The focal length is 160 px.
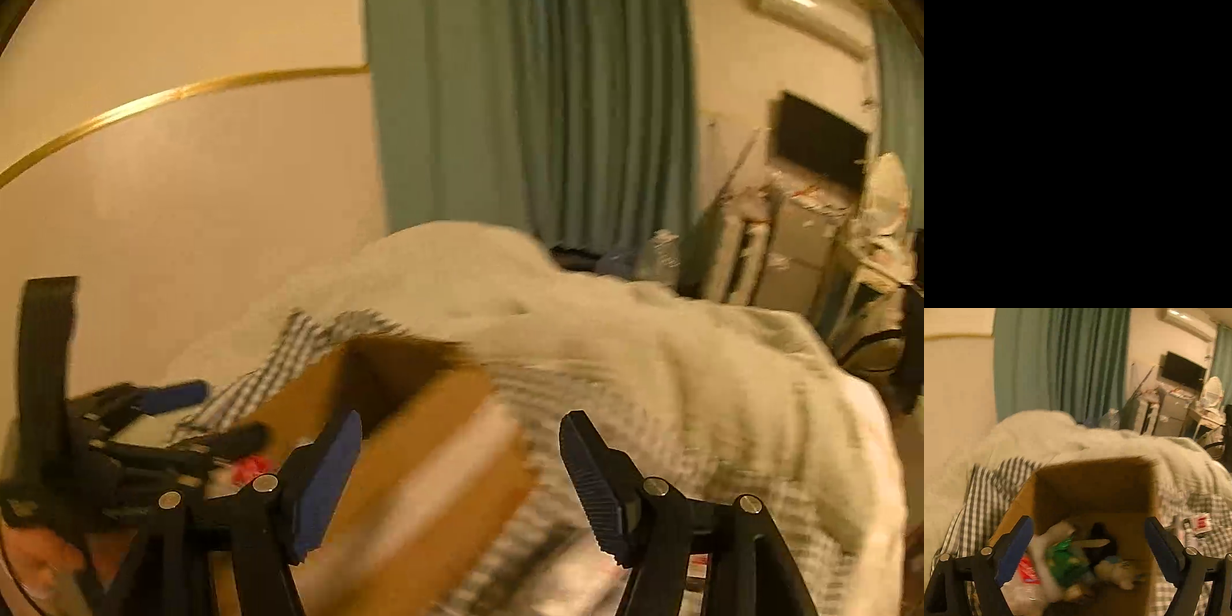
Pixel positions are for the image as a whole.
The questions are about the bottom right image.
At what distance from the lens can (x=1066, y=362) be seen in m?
1.980

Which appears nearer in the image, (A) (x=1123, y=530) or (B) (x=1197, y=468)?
(A) (x=1123, y=530)

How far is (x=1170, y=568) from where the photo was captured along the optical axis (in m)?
0.062

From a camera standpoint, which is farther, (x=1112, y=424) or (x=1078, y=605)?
(x=1112, y=424)

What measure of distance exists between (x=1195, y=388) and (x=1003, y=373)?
2489mm

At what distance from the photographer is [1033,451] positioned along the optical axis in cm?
56.6

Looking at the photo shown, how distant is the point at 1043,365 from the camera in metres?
1.381

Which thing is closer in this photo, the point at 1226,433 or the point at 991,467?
the point at 991,467

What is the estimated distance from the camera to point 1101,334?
1.677m

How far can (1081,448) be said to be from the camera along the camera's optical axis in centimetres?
55.6

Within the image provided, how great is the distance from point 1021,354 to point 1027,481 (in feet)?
3.693

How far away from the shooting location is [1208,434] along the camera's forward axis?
1467mm

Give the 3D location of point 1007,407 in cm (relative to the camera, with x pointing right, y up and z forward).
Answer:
(-47.7, 37.4, 97.5)

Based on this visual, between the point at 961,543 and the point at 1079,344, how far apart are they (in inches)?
94.44

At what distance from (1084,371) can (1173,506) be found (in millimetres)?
2203

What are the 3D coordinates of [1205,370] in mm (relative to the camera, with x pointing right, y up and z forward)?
(1865, 1444, 1572)

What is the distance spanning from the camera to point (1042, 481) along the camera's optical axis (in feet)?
0.972
